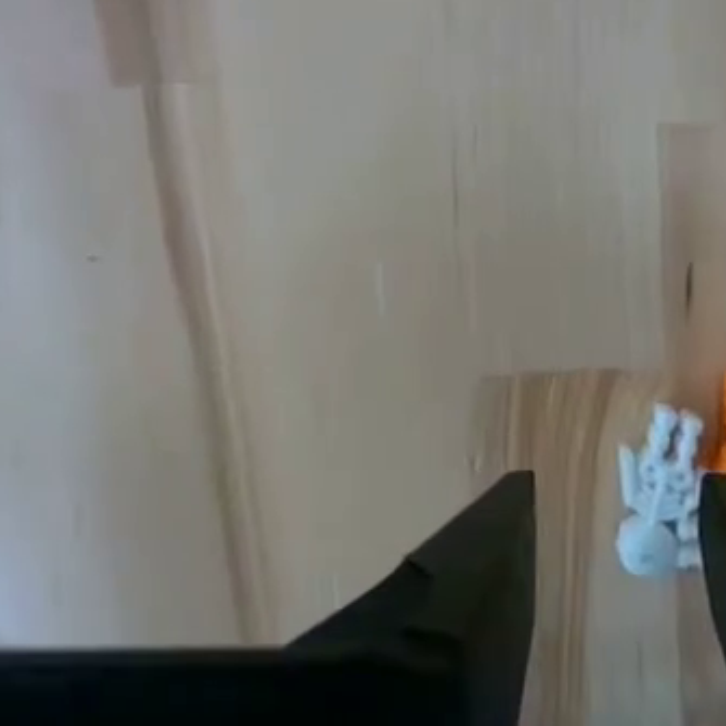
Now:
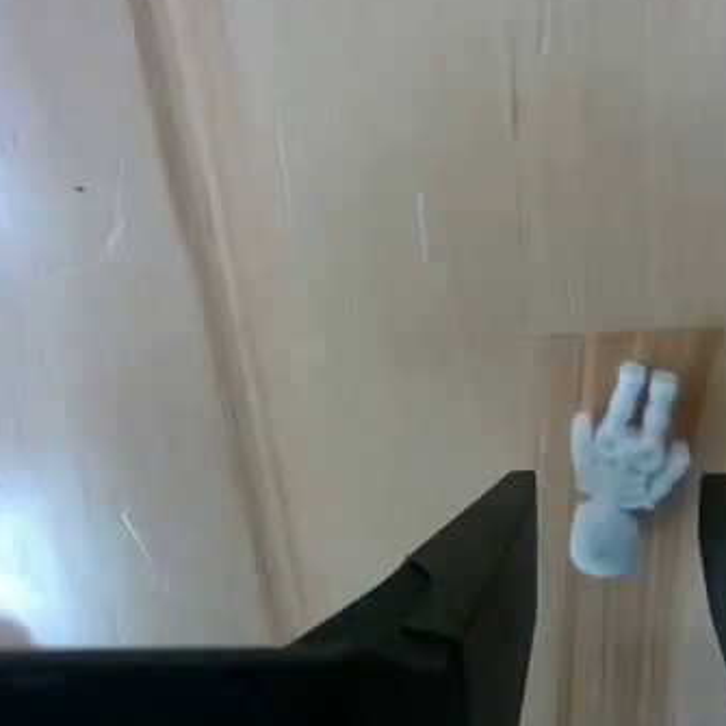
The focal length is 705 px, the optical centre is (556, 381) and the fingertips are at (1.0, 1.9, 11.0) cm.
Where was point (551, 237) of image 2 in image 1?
[484, 301]
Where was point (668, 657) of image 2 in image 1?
[584, 646]
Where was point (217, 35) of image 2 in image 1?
[217, 140]
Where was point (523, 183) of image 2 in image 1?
[461, 259]
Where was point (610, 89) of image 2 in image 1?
[528, 191]
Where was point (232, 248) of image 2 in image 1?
[225, 311]
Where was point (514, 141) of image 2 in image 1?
[455, 229]
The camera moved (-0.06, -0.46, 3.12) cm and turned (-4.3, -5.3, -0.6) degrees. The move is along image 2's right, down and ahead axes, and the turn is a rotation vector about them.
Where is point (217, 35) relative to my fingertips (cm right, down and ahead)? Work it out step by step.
In image 1: (217, 140)
Lens distortion: small
Corrected for the turn = (217, 140) rotated by (4.3, 5.3, 0.6) degrees = (289, 87)
Disparity in x = 289 − 217 = 72 px
Pixels from centre = 289 − 556 = -267 px
Depth = (focal length × move right − pixels from centre × move ahead) / disparity = (705 × (-0.06) − (-267) × 3.12) / 72 = (-42.3 − (-833.04)) / 72 = 790.74 / 72 = 11.0 cm
Right of the camera ≈ -5.4 cm
Down from the camera ≈ -5.5 cm
Offset = (right, down, depth) − fingertips = (-5.4, -5.5, 11.0) − (1.0, 1.9, 11.0) = (-6.4, -7.4, 0.0) cm
Would closing now pinch that exact spot? no
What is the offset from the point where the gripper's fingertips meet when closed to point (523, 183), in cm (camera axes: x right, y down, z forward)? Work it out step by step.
In image 1: (461, 259)
Lens distortion: small
Corrected for the turn = (461, 259) rotated by (4.3, 5.3, 0.6) degrees = (527, 204)
Disparity in y = 204 − 183 = 21 px
Pixels from centre = 204 − 381 = -177 px
Depth = (focal length × move down − pixels from centre × move ahead) / disparity = (705 × (-0.46) − (-177) × 3.12) / 21 = (-324.3 − (-552.24)) / 21 = 227.94 / 21 = 10.9 cm
Right of the camera = (x − centre x) × depth / focal length = (523 − 556) × 10.9 / 705 = -0.5 cm
Down from the camera = (y − centre y) × depth / focal length = (183 − 381) × 10.9 / 705 = -3.1 cm
Offset = (right, down, depth) − fingertips = (-0.5, -3.1, 10.9) − (1.0, 1.9, 11.0) = (-1.5, -5.0, -0.1) cm
Would closing now pinch that exact spot? no
